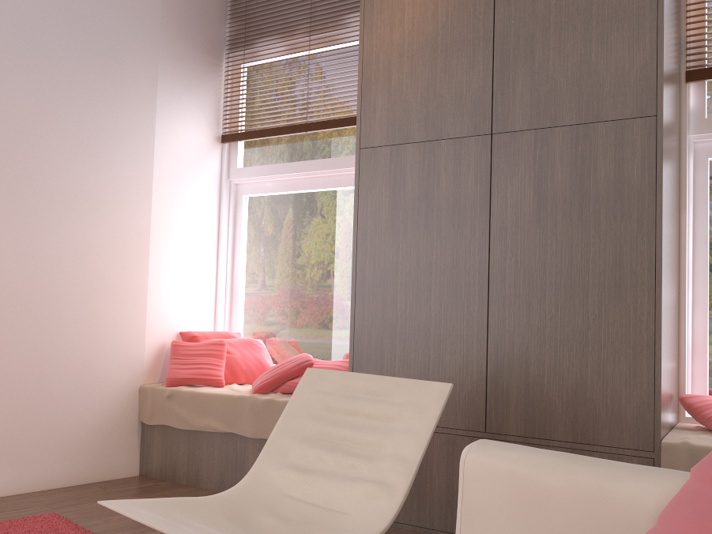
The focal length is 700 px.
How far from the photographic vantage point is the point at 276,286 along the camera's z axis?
15.0 ft

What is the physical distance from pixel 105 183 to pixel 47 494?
1.70 meters

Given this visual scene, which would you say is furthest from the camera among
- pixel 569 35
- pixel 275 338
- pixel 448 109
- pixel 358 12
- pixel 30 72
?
pixel 275 338

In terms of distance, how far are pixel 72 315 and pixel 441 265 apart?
6.73 ft

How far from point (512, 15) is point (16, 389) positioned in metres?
3.04

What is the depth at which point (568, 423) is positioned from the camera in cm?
287

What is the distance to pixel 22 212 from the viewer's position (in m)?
3.64

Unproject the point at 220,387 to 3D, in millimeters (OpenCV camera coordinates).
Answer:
(-782, 698, 4038)

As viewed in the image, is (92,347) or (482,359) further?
(92,347)

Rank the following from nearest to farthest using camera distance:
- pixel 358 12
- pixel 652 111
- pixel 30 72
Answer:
1. pixel 652 111
2. pixel 30 72
3. pixel 358 12

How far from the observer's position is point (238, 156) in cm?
473

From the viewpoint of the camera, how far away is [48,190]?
3744 mm

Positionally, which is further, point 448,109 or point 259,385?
point 259,385

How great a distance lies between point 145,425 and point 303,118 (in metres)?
2.12

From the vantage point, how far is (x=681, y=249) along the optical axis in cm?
326

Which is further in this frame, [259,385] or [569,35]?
[259,385]

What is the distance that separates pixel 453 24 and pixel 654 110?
1007mm

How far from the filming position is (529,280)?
300cm

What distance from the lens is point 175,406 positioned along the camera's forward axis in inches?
155

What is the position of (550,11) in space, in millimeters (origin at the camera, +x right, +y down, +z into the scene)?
(838, -1101, 3046)

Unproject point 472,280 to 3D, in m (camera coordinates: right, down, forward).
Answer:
(0.52, 0.06, 3.13)

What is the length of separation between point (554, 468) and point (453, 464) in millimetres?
2099

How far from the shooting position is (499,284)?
3063mm
